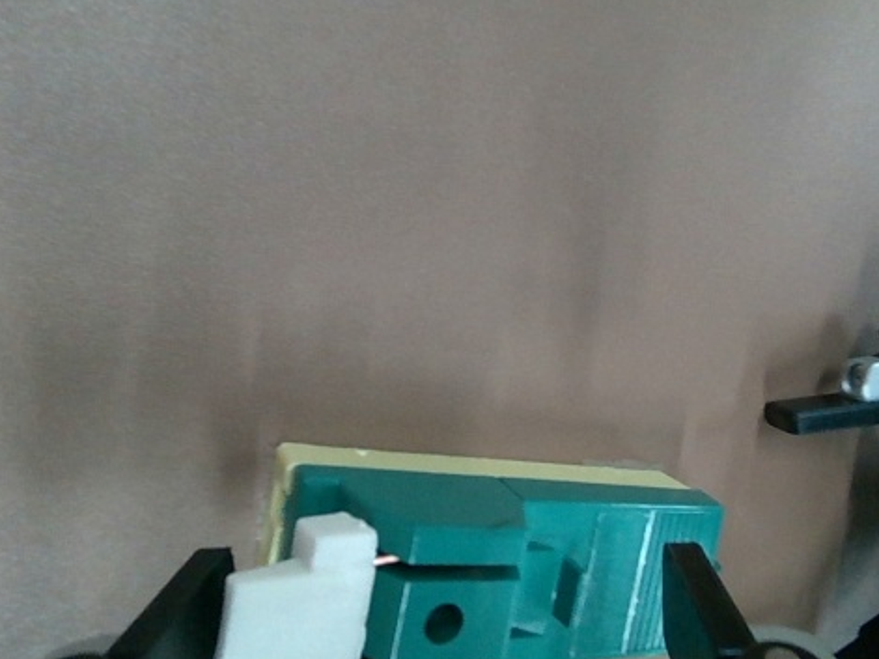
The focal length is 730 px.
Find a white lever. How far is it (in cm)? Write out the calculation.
Pixel: (299, 620)
Endpoints: (224, 602), (364, 626)
Span in pixels = sqrt((364 - 224)**2 + (626 - 602)**2) = 142 px
Real span ~ 2.6 cm
Distance from the camera = focal length * real span / span in pixels = 730 * 2.6 / 142 = 13.4 cm
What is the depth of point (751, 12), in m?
0.223
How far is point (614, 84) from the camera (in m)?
0.206
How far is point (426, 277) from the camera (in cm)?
18.8
